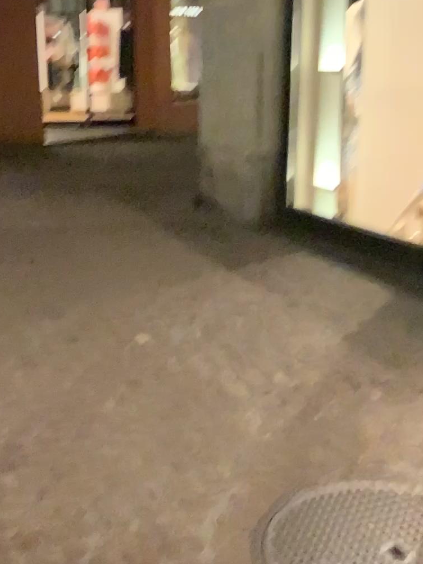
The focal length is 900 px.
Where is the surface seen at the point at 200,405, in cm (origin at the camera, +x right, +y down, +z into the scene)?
(-4, 44, 317)

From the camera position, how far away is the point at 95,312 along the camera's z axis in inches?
161

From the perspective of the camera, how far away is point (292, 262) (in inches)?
196

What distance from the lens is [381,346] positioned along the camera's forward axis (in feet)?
12.3

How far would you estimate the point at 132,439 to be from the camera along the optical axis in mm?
2910

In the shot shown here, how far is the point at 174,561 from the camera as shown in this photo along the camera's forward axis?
2275mm

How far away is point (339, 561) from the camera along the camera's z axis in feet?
7.55

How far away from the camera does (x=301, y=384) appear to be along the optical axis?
11.1 ft

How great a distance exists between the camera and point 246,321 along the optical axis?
13.2 ft

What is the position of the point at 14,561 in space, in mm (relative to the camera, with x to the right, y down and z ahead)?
(-505, 718, 2252)

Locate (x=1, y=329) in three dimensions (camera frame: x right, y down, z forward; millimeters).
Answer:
(-909, 207, 3848)

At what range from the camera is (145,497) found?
2.57m
